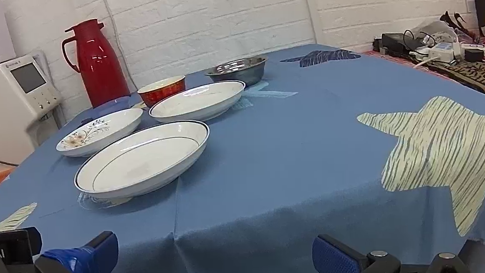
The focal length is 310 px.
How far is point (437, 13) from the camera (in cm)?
99.9
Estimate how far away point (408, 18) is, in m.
1.010
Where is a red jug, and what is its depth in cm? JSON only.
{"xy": [101, 74], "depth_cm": 93.3}
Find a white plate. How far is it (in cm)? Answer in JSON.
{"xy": [138, 164], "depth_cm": 40.6}
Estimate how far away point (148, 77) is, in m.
1.061
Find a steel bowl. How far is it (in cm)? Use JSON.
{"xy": [247, 70], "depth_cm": 61.4}
